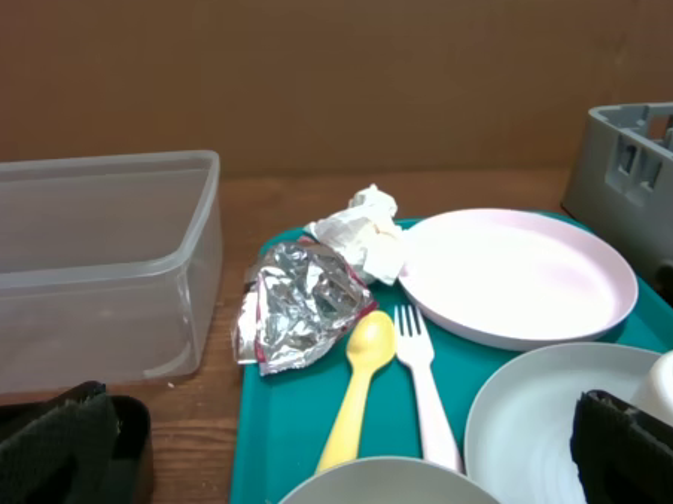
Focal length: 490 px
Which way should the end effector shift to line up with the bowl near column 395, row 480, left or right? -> The answer is right.
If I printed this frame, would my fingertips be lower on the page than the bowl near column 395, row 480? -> No.
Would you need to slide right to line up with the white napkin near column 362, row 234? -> Yes
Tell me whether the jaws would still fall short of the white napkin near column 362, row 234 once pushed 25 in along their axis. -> No
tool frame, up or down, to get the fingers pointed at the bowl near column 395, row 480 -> In the tool frame, the vertical direction toward the bowl near column 395, row 480 is down.
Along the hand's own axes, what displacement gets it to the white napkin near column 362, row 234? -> It's 1.3 cm to the right, 9.1 cm down and 26.9 cm forward in the gripper's frame.
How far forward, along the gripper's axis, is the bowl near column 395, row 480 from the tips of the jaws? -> I'd say 7.2 cm.
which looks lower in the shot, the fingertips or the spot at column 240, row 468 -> The spot at column 240, row 468 is lower in the shot.
